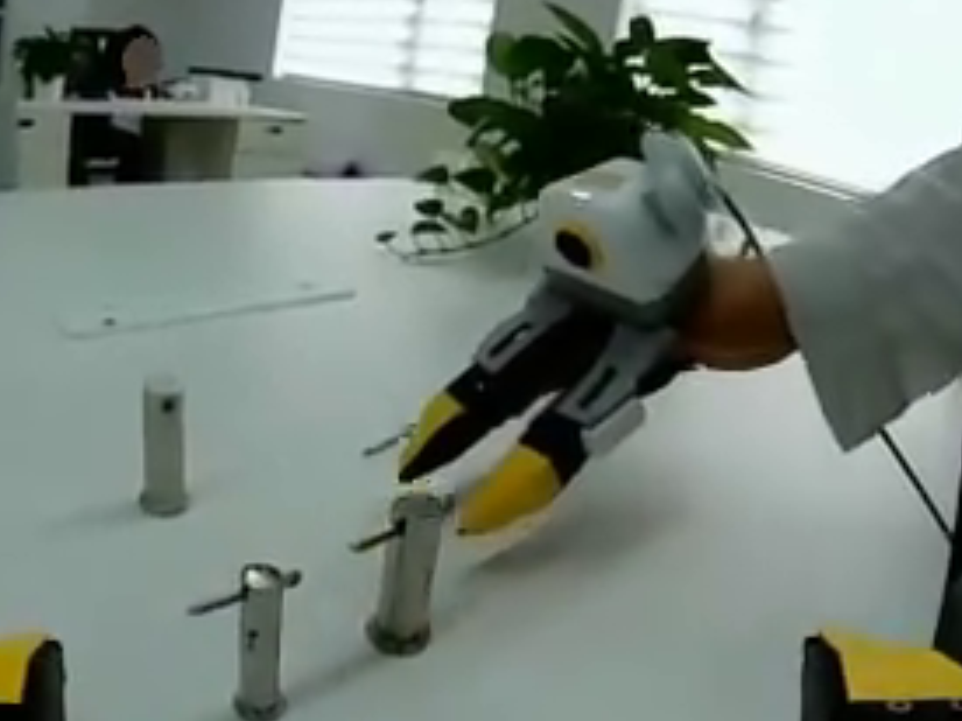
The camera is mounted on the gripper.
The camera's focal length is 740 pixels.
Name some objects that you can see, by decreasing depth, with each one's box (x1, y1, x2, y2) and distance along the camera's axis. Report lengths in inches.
white desk: [17, 98, 304, 189], 138.3 in
green potted plant: [381, 4, 749, 256], 36.6 in
metal cylinder: [140, 374, 189, 518], 13.2 in
metal cylinder: [367, 486, 451, 654], 10.7 in

